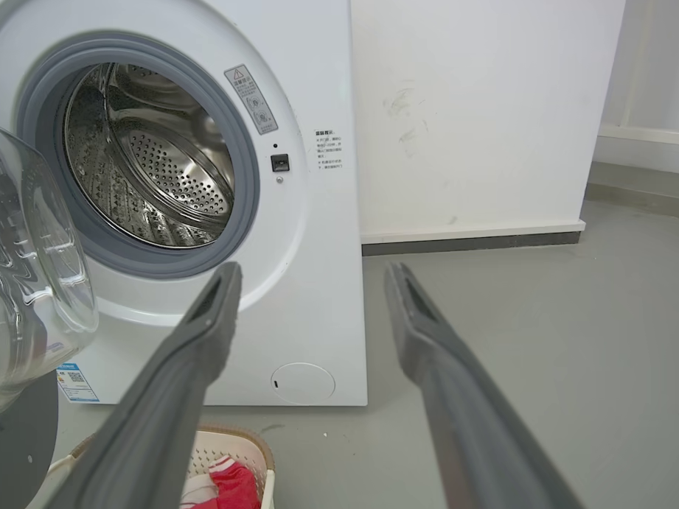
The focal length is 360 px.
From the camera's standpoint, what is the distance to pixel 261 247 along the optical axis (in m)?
0.52

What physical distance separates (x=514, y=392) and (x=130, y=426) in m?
0.78

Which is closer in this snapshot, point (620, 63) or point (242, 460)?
point (242, 460)

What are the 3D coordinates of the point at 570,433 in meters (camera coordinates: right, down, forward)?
(0.387, 0.301, 0.638)

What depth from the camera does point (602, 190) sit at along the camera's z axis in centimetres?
139.7

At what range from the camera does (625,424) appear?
0.65 metres

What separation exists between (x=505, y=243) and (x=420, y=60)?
1.944ft

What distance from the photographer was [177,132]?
800 millimetres

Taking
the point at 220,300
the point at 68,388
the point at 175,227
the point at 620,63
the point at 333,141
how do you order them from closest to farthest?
the point at 220,300
the point at 333,141
the point at 68,388
the point at 175,227
the point at 620,63

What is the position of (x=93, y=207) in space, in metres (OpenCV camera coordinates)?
(-0.408, -0.079, 0.566)

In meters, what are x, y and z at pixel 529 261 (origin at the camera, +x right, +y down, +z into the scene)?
(0.543, 0.017, 1.097)

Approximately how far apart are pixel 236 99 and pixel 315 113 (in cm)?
10.0

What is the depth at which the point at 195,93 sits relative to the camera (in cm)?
41.8

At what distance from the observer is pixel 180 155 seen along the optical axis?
0.82 metres

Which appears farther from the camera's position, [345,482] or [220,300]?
[345,482]

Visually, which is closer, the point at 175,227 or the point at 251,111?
the point at 251,111

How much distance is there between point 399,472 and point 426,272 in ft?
1.94

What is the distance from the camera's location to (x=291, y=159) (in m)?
0.46

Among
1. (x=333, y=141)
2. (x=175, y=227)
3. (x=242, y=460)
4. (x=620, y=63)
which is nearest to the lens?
(x=333, y=141)

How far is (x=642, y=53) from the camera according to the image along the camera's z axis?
1.29 meters

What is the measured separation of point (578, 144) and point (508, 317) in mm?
520

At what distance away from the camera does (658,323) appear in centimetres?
84.5

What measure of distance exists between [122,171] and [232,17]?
0.58 meters
